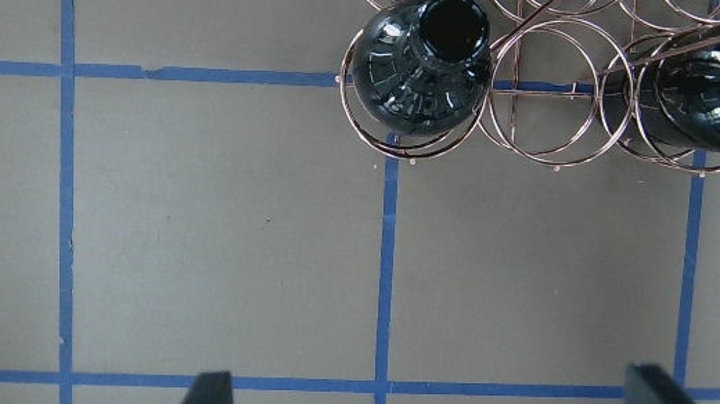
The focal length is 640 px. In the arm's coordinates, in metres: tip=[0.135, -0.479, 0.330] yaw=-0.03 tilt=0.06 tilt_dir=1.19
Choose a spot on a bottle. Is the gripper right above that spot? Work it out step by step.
Bottle: at (421, 56)
Going straight down, the gripper lands at: (385, 205)
Gap right in the image ≈ 0.007 m
Gap up in the image ≈ 0.088 m
Image right, in the arm's axes = (cos(yaw), sin(yaw)) = (cos(-0.03), sin(-0.03)) = (1.000, -0.030)
Image up, in the arm's axes = (-sin(yaw), cos(yaw)) = (0.030, 1.000)
Move = gap right × image right + gap up × image up = 0.007 × (1.000, -0.030) + 0.088 × (0.030, 1.000) = (0.010, 0.088) m
New position = tip + move = (0.135, -0.479) + (0.010, 0.088) = (0.145, -0.391) m
Length of the move = √(0.010² + 0.088²) = 0.089 m
Lined up (within 0.02 m)? 0.089 ≥ 0.02, so no
